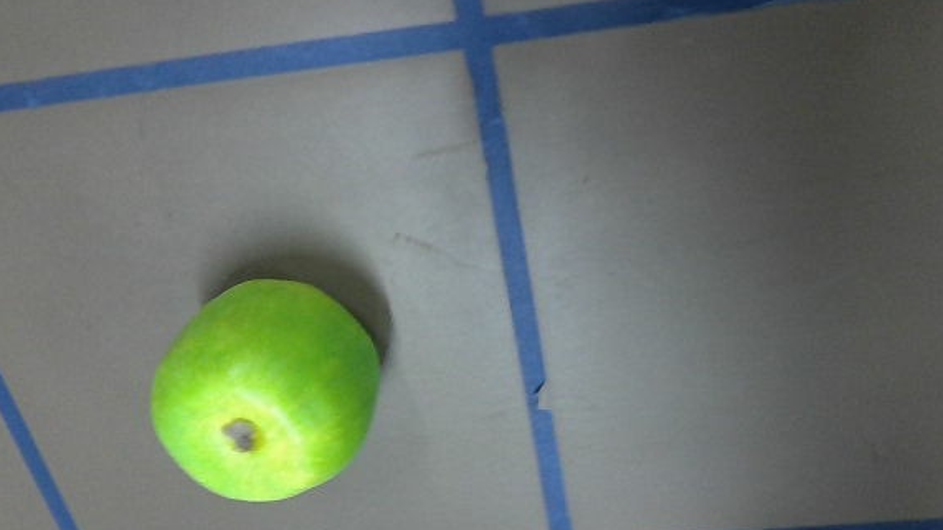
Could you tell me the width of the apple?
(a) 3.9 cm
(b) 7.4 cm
b
